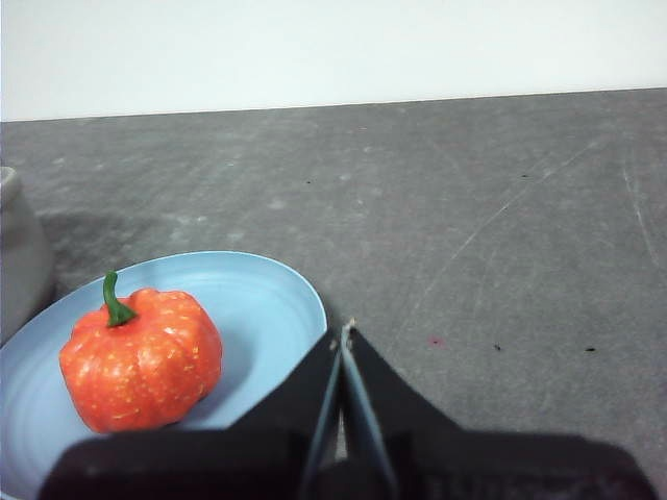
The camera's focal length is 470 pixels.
- how far behind the surface at <249, 341>, depth-wise, is the surface at <540, 176>?
- About 162 millimeters.
- Tell me the distance from the viewpoint to the surface at <14, 54>.
- About 769 millimeters.
- what is distance of the surface at <601, 26> to the camera
- About 631 millimeters.
- In terms of depth, which comes first from the camera: the surface at <204, 172> or the surface at <373, 220>?
- The surface at <373, 220>.
- Give the 3D distance separating the surface at <373, 220> and the surface at <14, 54>.
- About 723 millimeters.
- Along the viewing direction, how far away is the surface at <92, 86>?
- About 785 millimeters.
- distance the surface at <249, 341> and the surface at <601, 26>
- About 633 millimeters.
